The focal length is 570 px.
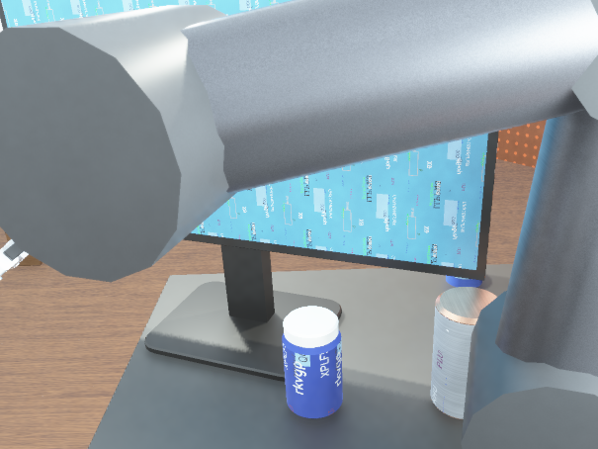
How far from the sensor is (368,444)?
21.79 inches

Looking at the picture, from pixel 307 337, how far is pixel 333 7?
14.22 inches

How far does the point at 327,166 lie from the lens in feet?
0.88

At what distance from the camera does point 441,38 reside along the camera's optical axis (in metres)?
0.23

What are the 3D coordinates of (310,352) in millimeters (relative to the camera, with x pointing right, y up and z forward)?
(11, -123, 550)

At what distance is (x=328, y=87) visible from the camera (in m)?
0.24

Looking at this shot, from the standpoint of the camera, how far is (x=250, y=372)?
655 mm

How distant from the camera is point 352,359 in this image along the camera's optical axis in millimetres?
674

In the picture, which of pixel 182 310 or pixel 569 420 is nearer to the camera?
pixel 569 420

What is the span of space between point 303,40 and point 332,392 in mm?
419

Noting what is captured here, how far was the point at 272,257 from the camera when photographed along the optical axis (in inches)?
89.98

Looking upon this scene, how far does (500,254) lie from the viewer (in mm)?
2208

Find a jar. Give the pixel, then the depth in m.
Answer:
(312, 362), 0.552 m

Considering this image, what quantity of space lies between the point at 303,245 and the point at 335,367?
0.492ft

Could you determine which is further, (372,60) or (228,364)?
(228,364)

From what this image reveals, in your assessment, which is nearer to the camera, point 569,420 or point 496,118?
point 496,118

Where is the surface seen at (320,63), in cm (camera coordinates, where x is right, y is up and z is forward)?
(0.9, 6.6, 23.6)

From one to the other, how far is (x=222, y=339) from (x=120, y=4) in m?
0.40
